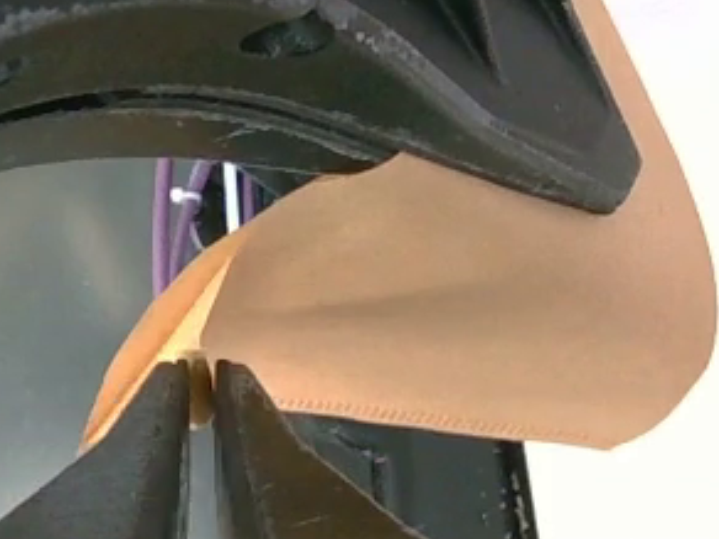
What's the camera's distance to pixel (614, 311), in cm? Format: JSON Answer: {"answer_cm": 16.6}
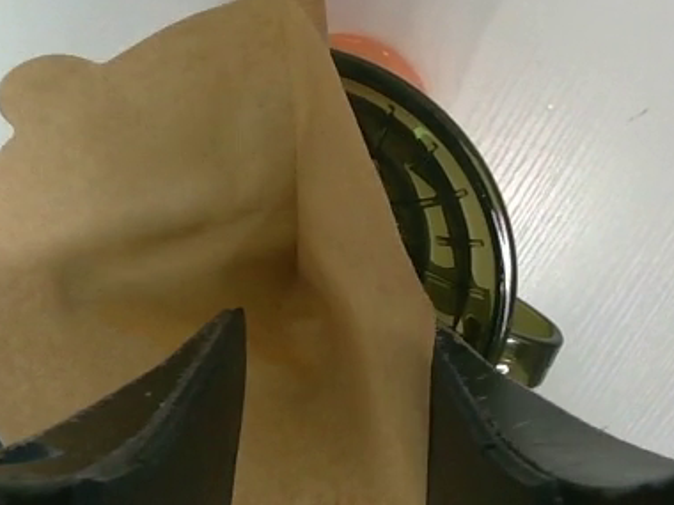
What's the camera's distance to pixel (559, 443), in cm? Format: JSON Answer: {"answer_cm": 7.6}
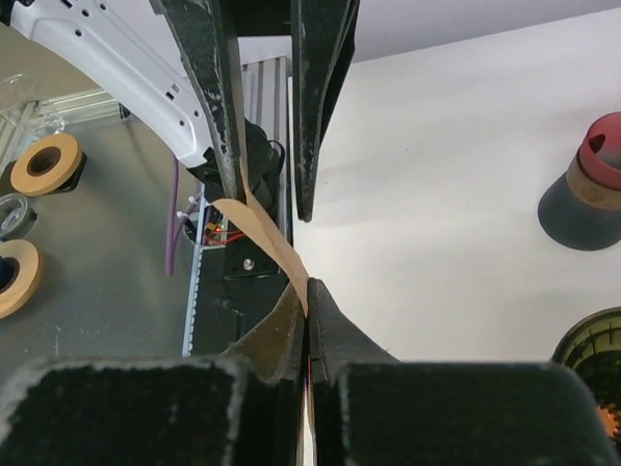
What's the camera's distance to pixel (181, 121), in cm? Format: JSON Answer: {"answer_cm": 40.3}
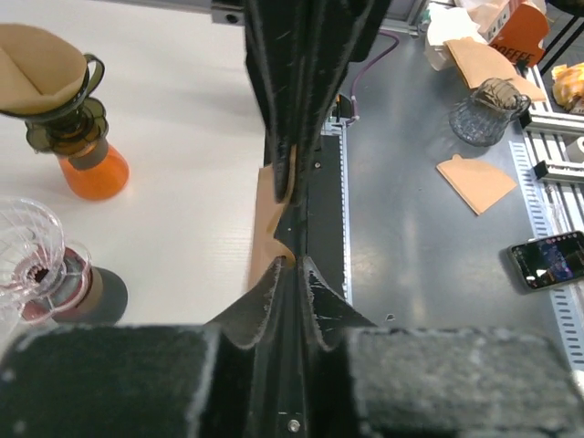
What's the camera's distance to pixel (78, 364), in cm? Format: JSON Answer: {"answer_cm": 3.2}
